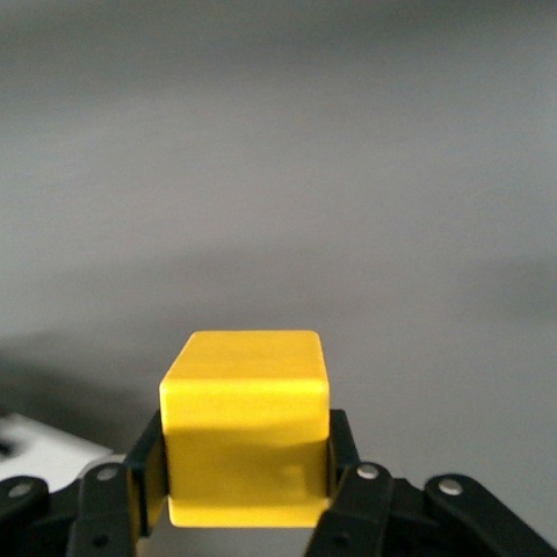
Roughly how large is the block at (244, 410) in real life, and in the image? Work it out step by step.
Real span ≈ 6.9 cm
Edge pixels: (244, 331), (244, 527)
Span in the image = 527 − 331 = 196 px
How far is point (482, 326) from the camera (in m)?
0.415
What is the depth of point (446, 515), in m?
0.101
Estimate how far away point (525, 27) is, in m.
0.337
